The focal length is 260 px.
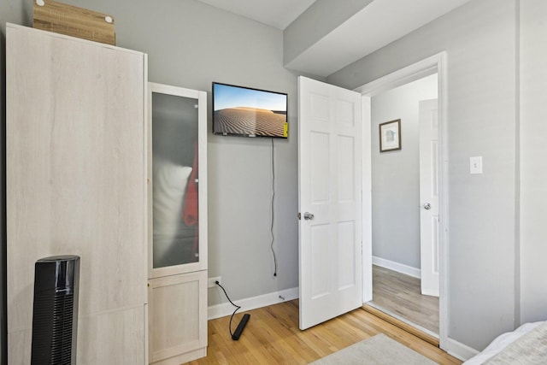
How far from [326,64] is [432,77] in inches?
57.7

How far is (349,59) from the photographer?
263 centimetres

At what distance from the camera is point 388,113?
3.70m

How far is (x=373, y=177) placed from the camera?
395 centimetres

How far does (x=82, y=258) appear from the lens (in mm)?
1321

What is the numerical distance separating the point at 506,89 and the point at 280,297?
2503 millimetres

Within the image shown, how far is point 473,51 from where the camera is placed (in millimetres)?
1755

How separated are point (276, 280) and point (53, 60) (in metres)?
2.45

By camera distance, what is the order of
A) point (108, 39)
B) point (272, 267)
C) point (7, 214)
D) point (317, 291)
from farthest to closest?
point (272, 267)
point (317, 291)
point (108, 39)
point (7, 214)

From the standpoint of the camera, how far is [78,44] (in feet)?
4.34

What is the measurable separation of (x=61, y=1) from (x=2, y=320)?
2047 millimetres

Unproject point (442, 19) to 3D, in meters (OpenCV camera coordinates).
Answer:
(1.26, -1.21, 1.93)

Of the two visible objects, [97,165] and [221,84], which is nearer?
[97,165]

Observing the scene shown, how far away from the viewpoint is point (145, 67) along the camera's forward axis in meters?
1.50

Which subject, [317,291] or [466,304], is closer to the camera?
[466,304]

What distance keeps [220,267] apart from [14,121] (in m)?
1.77

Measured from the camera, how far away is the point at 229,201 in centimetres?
247

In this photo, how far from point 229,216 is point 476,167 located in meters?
1.97

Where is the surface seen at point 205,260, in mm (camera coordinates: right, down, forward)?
(-496, 568, 1892)

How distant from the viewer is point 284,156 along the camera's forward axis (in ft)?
9.12

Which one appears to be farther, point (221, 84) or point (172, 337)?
point (221, 84)

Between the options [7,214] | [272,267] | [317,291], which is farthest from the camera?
[272,267]

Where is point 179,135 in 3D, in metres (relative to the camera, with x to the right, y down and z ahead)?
(-0.68, -0.34, 1.89)
